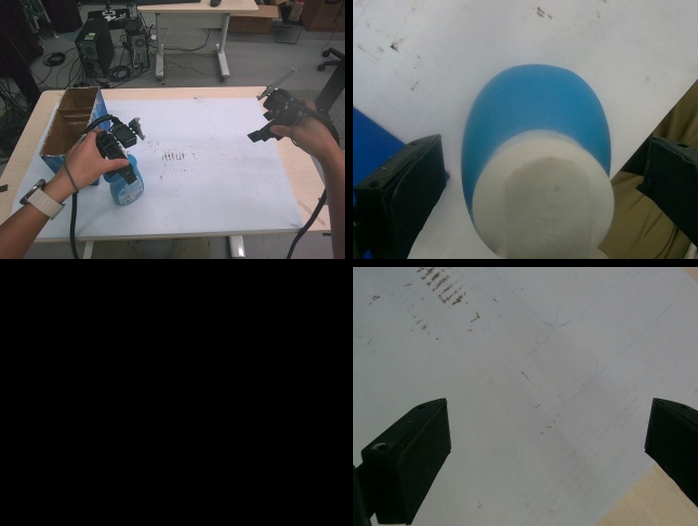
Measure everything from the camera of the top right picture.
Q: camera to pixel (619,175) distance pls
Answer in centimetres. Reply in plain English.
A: Roughly 44 cm from the viewpoint.
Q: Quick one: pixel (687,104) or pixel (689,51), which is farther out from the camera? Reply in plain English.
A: Pixel (687,104) is deeper.
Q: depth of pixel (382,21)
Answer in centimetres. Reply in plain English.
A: Looks like 22 cm.
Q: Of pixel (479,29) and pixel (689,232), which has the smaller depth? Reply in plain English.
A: Closer: pixel (689,232)
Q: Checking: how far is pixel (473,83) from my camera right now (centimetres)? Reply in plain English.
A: Around 23 cm.
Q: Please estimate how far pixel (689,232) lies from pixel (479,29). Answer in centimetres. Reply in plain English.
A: Looks like 22 cm.
